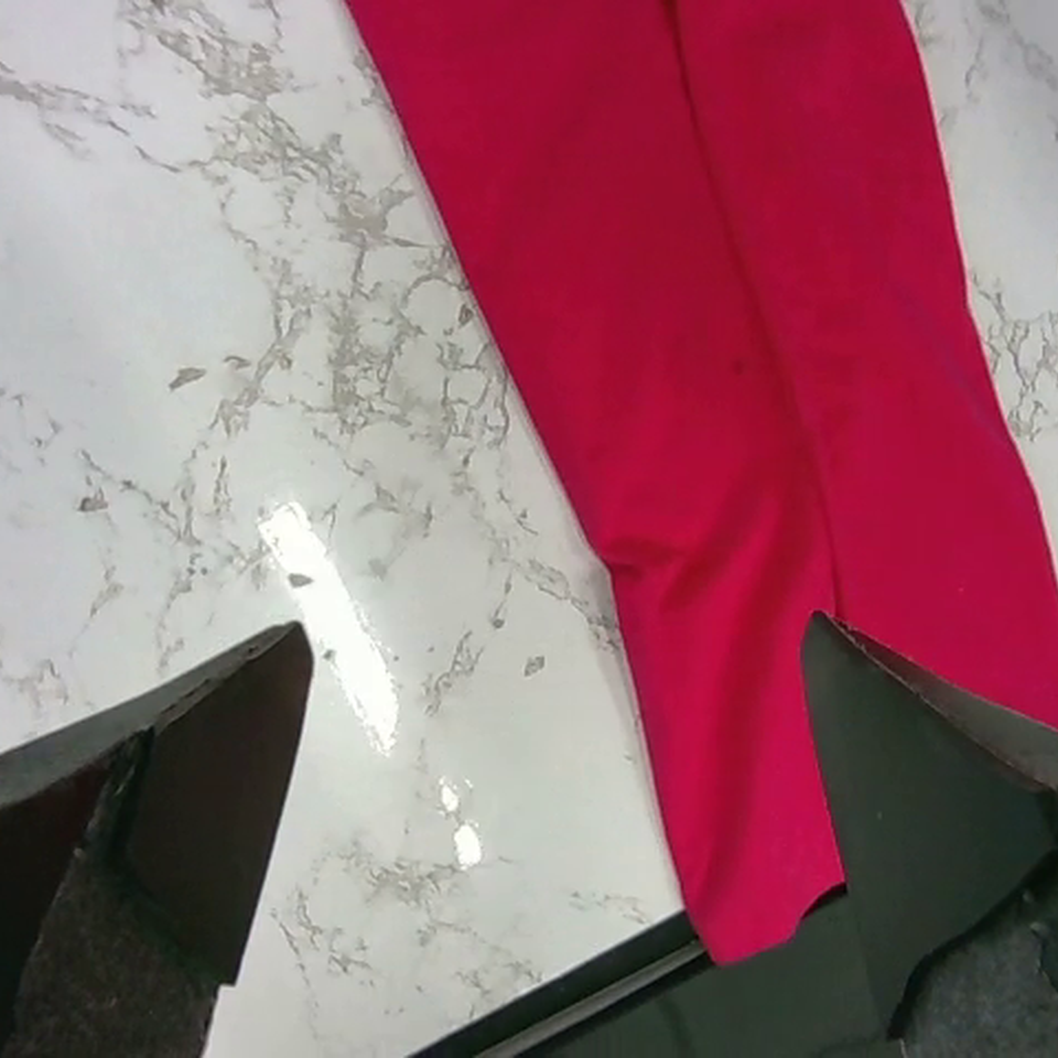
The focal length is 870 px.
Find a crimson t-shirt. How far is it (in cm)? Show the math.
Location: (726, 331)
Edge pixels: (558, 474), (973, 318)
Span in pixels = √((973 - 558)² + (474 - 318)²) = 443 px
Real span ≈ 19.6 cm
Depth = focal length × real span / span in pixels = 870 × 19.6 / 443 = 38.5 cm
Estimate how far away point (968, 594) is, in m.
0.395
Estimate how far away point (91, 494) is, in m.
0.338
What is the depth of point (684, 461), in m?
0.367
